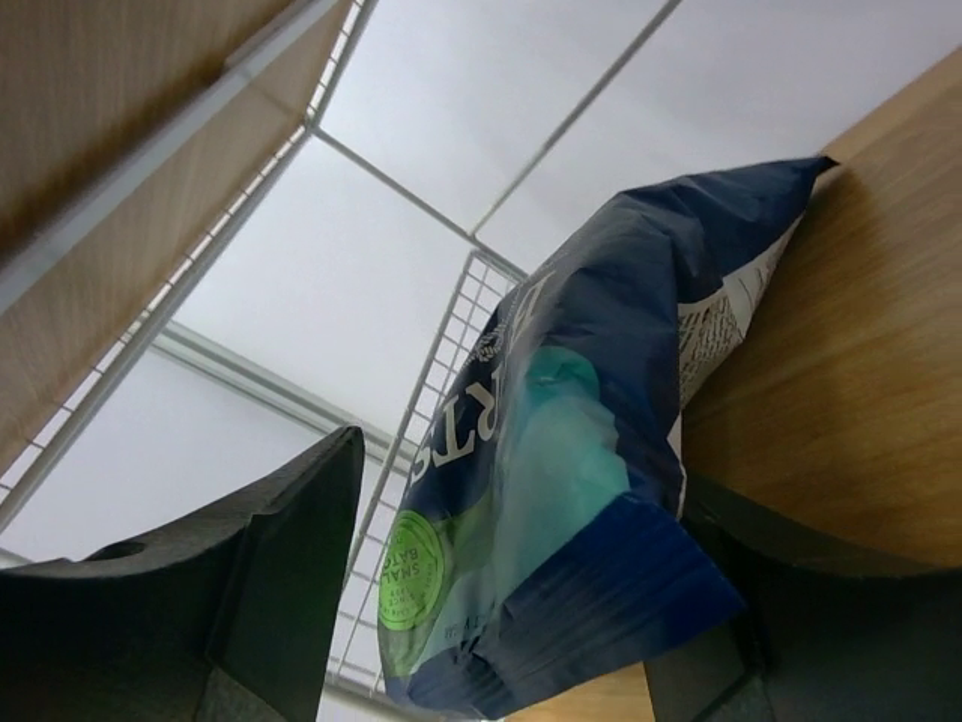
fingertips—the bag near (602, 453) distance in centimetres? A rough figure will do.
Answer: Approximately 8 cm
